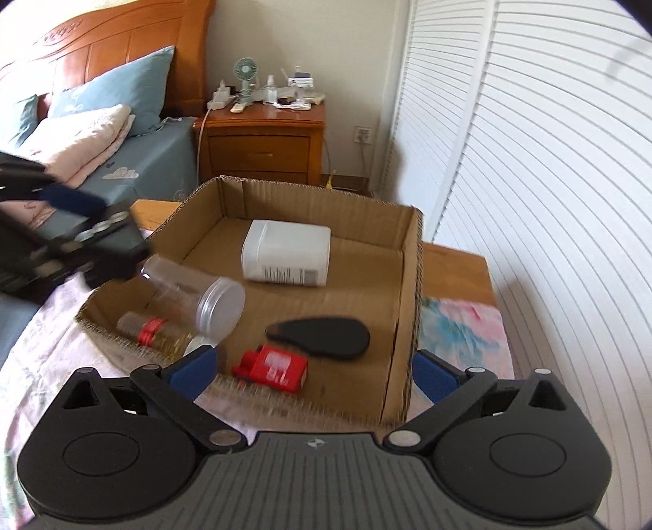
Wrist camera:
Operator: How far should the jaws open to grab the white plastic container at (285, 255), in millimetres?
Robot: 84
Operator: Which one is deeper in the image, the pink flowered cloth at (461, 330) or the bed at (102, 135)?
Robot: bed
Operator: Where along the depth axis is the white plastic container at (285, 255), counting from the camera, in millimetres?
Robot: 284
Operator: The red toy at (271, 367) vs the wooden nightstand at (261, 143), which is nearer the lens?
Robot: red toy
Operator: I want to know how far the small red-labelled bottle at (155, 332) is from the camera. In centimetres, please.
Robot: 20.7
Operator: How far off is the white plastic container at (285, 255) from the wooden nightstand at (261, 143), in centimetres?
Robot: 86.7
